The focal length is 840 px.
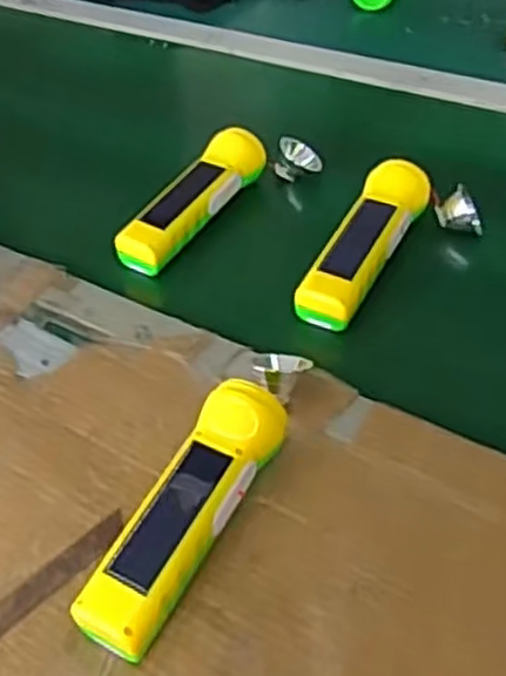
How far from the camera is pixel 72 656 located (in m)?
0.458

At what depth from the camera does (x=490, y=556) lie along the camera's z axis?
49.1 cm

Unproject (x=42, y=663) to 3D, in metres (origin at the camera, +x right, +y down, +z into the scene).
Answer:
(-0.112, 0.171, 0.457)

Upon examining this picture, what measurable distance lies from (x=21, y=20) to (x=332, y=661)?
107.0 centimetres

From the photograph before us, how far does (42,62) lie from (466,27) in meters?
0.649

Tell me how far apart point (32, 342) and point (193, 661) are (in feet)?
0.890

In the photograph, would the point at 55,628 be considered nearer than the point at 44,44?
Yes

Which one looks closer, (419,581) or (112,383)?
(419,581)

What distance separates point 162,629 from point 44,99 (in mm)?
1023

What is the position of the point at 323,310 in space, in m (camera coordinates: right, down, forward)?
(0.051, -0.021, 0.613)

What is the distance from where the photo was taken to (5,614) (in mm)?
477

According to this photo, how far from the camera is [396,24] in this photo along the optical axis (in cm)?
98.3

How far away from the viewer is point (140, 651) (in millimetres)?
444

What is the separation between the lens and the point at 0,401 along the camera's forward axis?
58.5cm

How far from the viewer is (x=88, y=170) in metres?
1.348

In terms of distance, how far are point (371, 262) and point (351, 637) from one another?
276 millimetres

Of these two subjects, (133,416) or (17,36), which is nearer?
(133,416)

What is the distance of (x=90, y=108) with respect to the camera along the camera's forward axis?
128.1 cm

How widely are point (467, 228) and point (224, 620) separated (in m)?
0.375

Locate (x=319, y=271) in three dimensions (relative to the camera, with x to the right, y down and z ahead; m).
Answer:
(0.049, -0.049, 0.618)

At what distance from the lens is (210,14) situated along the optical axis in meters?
1.050

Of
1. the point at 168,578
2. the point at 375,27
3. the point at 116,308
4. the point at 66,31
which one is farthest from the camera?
the point at 66,31

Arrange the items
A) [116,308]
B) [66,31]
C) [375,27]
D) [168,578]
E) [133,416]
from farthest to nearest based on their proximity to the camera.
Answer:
[66,31] > [375,27] > [116,308] > [133,416] > [168,578]
